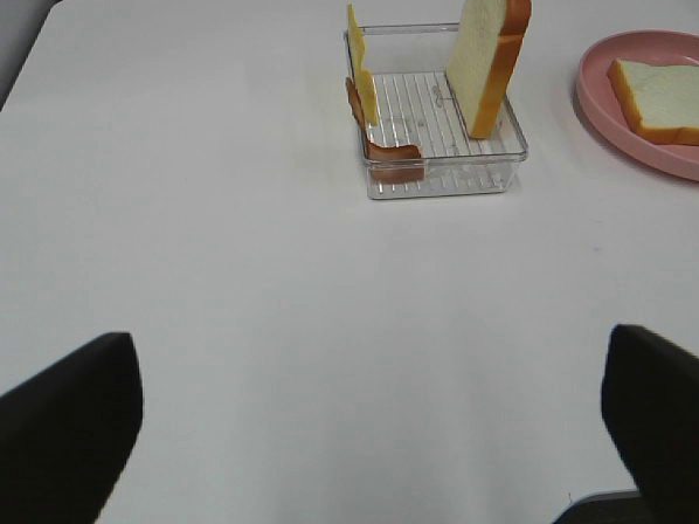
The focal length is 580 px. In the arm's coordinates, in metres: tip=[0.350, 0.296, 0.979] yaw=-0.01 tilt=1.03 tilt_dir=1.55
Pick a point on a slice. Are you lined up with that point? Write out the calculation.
Slice: at (495, 18)
Going straight down, the gripper lands: below the image
Gap right in the image ≈ 0.107 m
Gap up in the image ≈ 0.365 m
Image right, in the arm's axes = (cos(yaw), sin(yaw)) = (cos(-0.01), sin(-0.01)) = (1.000, -0.010)
Image up, in the arm's axes = (-sin(yaw), cos(yaw)) = (0.010, 1.000)
Move = gap right * image right + gap up * image up = 0.107 * (1.000, -0.010) + 0.365 * (0.010, 1.000) = (0.111, 0.364) m
New position = tip + move = (0.350, 0.296) + (0.111, 0.364) = (0.461, 0.660) m
Distance to move = sqrt(0.111^2 + 0.364^2) = 0.381 m
Lined up (within 0.02 m)? 0.381 >= 0.02, so no
